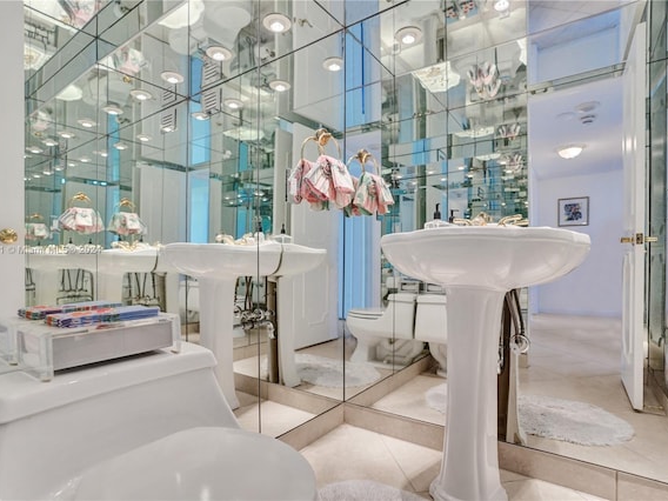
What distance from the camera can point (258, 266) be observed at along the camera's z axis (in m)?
1.86

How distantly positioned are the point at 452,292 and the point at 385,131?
1.40 meters

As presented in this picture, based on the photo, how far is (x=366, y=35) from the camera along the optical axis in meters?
2.47

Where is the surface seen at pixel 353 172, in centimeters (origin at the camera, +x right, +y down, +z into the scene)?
(12, -48, 241)

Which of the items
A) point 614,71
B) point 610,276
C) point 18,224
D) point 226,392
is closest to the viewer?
point 18,224

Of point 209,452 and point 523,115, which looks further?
point 523,115

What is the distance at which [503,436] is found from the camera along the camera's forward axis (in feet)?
5.93

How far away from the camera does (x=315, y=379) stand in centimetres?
222

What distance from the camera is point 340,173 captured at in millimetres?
2130

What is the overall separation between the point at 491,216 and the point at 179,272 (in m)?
1.66

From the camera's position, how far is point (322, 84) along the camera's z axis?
7.47 feet

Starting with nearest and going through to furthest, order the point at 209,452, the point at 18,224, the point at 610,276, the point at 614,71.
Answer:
the point at 209,452 < the point at 18,224 < the point at 614,71 < the point at 610,276

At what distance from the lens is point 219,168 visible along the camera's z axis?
1821 mm

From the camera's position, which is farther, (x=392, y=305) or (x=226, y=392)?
(x=392, y=305)

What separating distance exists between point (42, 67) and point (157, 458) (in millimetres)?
1169

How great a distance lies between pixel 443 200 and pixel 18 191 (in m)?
2.00

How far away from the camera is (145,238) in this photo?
1508 millimetres

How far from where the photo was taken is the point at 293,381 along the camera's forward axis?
210 centimetres

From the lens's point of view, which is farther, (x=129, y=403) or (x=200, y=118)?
(x=200, y=118)

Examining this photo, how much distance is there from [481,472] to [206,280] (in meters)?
1.33

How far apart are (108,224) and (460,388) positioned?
1413 millimetres

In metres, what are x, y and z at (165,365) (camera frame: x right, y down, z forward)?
(-0.43, 0.29, 0.99)

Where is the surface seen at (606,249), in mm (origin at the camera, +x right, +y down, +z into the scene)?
(1776, -4, 2599)
